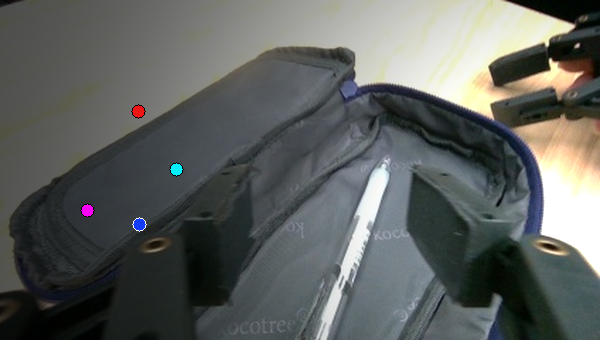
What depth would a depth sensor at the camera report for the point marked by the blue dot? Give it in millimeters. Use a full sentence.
The camera is separated from the point marked by the blue dot by 145 millimetres.
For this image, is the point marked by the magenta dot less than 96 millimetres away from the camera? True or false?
false
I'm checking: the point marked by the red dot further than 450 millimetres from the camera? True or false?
false
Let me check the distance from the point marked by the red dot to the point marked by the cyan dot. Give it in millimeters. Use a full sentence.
From the point marked by the red dot to the point marked by the cyan dot it is 96 millimetres.
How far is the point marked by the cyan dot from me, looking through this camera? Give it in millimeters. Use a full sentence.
In camera coordinates, the point marked by the cyan dot has a depth of 172 millimetres.
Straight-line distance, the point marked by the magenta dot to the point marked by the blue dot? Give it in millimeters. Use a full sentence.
A string stretched from the point marked by the magenta dot to the point marked by the blue dot would measure 41 millimetres.
